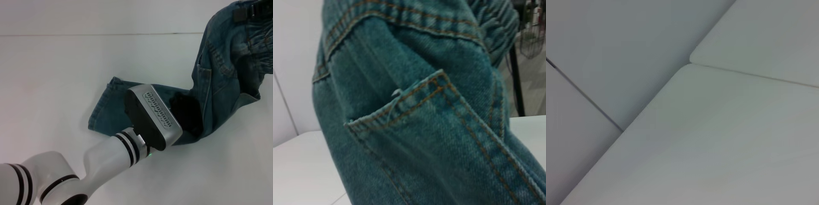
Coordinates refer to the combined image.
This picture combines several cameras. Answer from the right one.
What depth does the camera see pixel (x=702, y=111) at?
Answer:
Depth: 820 millimetres.
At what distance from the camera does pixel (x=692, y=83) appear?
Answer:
The camera is 903 millimetres from pixel (x=692, y=83).
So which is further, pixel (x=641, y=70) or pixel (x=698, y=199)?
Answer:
Pixel (x=641, y=70) is more distant.
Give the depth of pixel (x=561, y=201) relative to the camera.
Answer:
About 914 millimetres from the camera.
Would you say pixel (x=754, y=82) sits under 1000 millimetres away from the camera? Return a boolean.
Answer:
true
